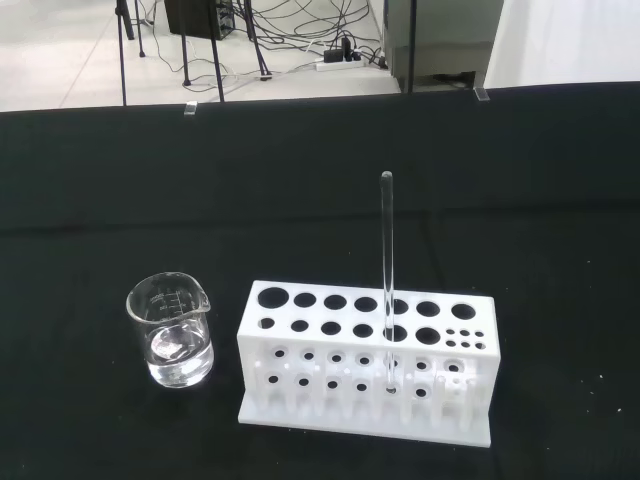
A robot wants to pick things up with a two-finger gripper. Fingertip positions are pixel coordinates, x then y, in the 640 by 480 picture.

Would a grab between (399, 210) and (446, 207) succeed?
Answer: No

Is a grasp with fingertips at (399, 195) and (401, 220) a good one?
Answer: Yes

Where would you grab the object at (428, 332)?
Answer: [[367, 218], [370, 196]]

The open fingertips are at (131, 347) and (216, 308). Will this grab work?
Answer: Yes

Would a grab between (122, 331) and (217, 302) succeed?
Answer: Yes

